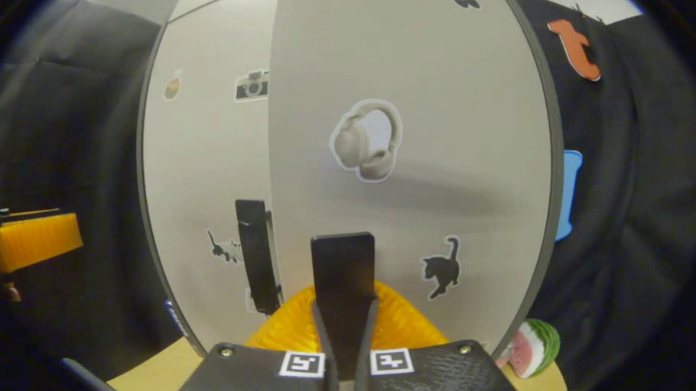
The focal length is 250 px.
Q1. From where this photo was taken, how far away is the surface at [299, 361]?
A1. approx. 2.2 inches

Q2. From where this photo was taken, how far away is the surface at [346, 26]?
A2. approx. 4.8 inches

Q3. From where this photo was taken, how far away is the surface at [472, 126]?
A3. approx. 5.2 inches

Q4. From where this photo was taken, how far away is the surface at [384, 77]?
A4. approx. 5.1 inches

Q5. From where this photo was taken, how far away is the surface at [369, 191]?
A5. approx. 5.7 inches

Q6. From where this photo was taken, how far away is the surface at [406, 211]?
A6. approx. 5.8 inches

